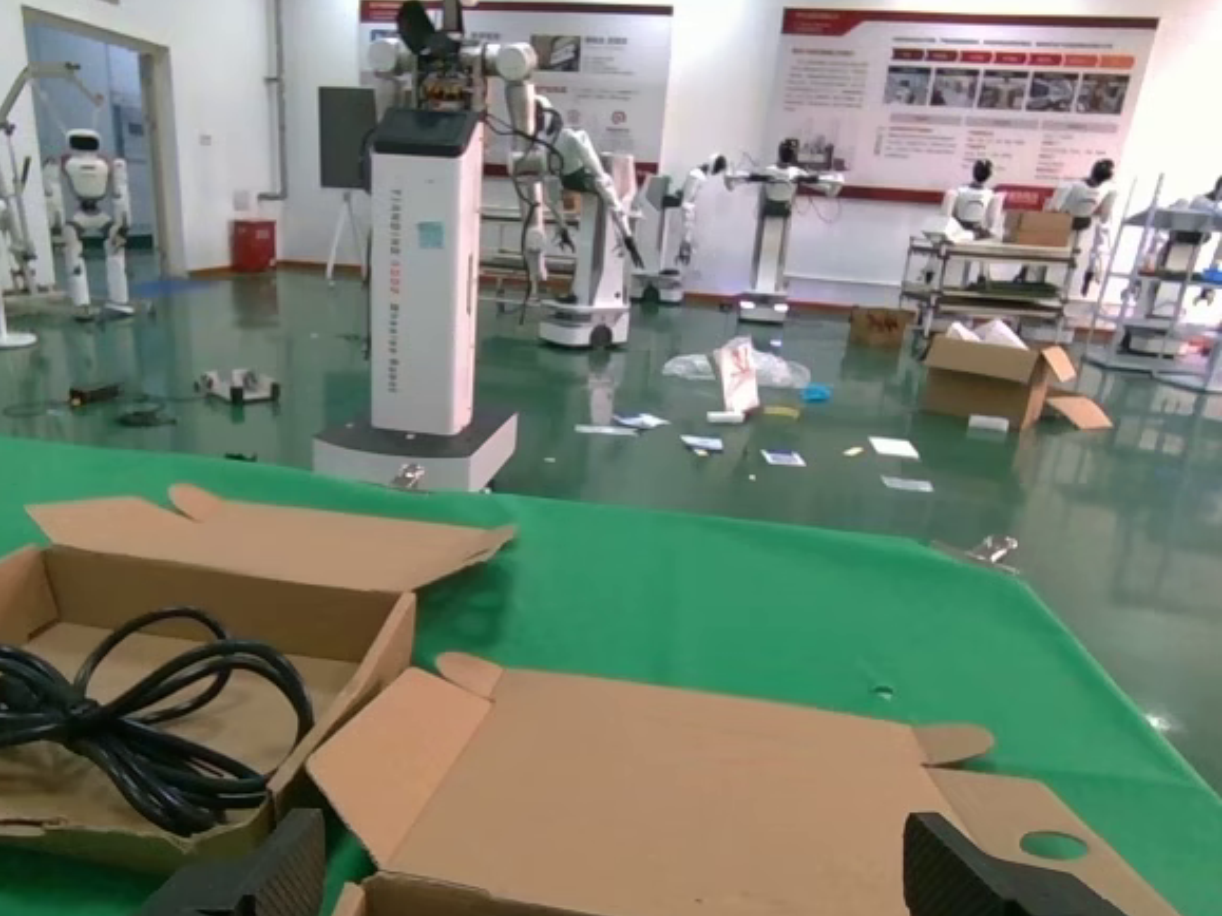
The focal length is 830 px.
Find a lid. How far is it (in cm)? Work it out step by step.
Position in the image: (266, 541)
Opposite edges: (35, 506), (472, 564)
Span in the image = sqrt((472 - 35)^2 + (564 - 506)^2) = 441 px
Real span ≈ 30.7 cm
Depth = focal length * real span / span in the image = 830 * 30.7 / 441 = 57.8 cm
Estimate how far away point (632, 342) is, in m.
5.511
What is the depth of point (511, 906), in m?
0.280
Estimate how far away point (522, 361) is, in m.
4.947
